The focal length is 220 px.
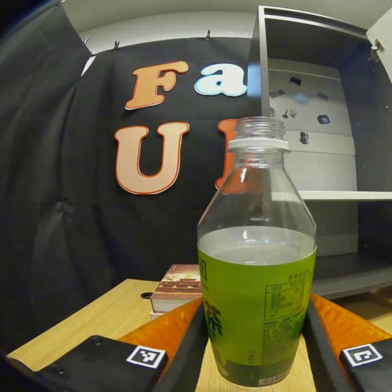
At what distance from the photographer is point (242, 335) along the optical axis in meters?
0.09

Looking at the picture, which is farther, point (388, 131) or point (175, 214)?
point (175, 214)

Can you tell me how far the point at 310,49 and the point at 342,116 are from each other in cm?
31.4

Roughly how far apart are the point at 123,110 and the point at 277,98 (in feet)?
2.12

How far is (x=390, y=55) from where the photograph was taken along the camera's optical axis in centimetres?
27.1

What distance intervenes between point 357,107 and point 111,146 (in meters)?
0.95

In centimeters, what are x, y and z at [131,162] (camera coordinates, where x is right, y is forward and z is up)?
(-26.8, 84.2, 14.8)

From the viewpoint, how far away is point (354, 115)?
0.54 metres

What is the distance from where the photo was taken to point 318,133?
0.60 metres

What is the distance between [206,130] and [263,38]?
47.3 centimetres

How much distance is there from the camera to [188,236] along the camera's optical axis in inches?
31.64

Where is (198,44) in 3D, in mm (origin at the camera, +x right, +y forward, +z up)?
(-60, 897, 898)

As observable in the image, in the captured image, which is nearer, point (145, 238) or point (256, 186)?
point (256, 186)

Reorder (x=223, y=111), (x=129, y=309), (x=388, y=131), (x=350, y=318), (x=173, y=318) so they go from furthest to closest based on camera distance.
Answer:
1. (x=223, y=111)
2. (x=129, y=309)
3. (x=388, y=131)
4. (x=173, y=318)
5. (x=350, y=318)

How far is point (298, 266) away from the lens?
0.09 m

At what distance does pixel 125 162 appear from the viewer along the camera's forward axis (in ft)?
2.77

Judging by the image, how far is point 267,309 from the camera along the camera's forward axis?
8.5 centimetres
